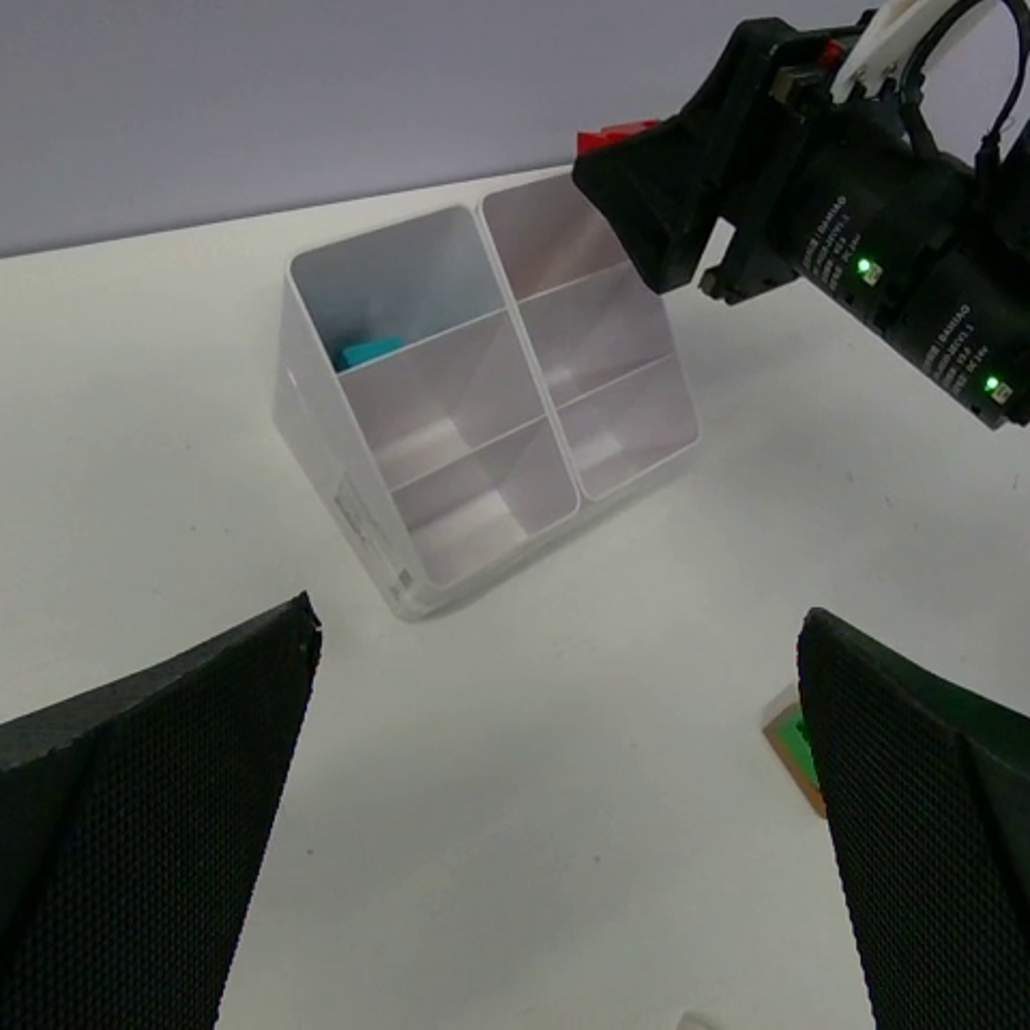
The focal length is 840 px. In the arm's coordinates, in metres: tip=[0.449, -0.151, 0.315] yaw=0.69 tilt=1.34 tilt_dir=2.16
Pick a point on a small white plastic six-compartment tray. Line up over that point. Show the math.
Small white plastic six-compartment tray: pixel (528, 402)
Going straight down, the gripper lands at: (331, 799)
Gap right in the picture ≈ 0.062 m
Gap up in the picture ≈ 0.188 m
Picture right, in the arm's axes = (cos(yaw), sin(yaw)) = (cos(0.69), sin(0.69)) = (0.771, 0.637)
Picture up, in the arm's axes = (-sin(yaw), cos(yaw)) = (-0.637, 0.771)
Move = gap right · picture right + gap up · picture up = 0.062 · (0.771, 0.637) + 0.188 · (-0.637, 0.771) = (-0.072, 0.184) m
Goal = tip + move = (0.449, -0.151) + (-0.072, 0.184) = (0.377, 0.033) m
Distance to move = √((-0.072)² + 0.184²) = 0.198 m
Lined up before moving (within 0.02 m)? 0.198 ≥ 0.02, so no
